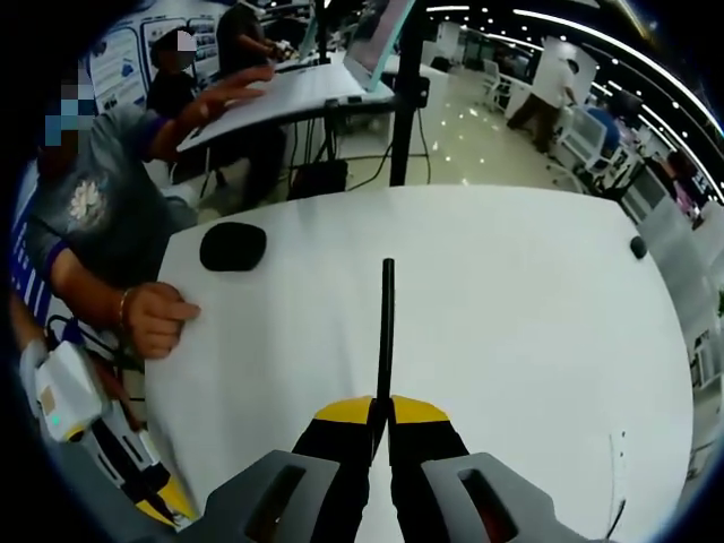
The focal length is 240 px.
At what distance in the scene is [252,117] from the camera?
0.19 metres

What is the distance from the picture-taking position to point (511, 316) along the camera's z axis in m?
0.24

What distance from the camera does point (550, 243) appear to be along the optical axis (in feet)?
1.00

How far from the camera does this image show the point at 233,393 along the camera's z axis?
183 millimetres

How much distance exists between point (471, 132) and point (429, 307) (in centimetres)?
280.0

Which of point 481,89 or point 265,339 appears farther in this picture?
point 481,89

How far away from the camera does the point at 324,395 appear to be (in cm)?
19.1

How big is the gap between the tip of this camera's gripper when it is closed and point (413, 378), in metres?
0.09

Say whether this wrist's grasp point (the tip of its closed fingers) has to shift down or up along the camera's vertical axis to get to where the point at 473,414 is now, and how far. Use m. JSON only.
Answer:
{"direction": "down", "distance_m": 0.063}

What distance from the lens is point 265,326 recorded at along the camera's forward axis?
22.1cm

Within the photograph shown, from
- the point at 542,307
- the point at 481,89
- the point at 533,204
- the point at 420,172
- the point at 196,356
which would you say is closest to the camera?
the point at 196,356

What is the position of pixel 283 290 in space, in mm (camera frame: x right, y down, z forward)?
(-95, 10, 243)

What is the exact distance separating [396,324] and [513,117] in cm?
364.5

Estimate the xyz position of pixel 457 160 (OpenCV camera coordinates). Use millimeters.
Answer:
(733, -1051, 1792)

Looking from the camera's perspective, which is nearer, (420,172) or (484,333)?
(484,333)

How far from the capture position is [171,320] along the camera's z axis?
0.598 ft

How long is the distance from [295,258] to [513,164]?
8.138ft

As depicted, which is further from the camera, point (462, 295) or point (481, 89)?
point (481, 89)

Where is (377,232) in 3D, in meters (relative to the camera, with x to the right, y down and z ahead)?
(0.005, -0.060, 0.289)

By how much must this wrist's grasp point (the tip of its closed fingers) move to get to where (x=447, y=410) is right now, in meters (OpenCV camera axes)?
(0.064, 0.055, 0.062)

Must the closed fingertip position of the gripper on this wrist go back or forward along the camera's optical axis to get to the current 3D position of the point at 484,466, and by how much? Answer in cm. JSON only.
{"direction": "back", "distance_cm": 8.0}

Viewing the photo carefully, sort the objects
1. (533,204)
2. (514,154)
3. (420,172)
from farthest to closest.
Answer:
1. (514,154)
2. (420,172)
3. (533,204)

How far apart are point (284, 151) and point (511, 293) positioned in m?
1.23

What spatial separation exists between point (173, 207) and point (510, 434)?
91.7 cm

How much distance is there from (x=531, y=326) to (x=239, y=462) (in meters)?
0.34

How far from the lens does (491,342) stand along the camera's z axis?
22.2cm

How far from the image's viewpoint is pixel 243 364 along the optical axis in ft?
0.65
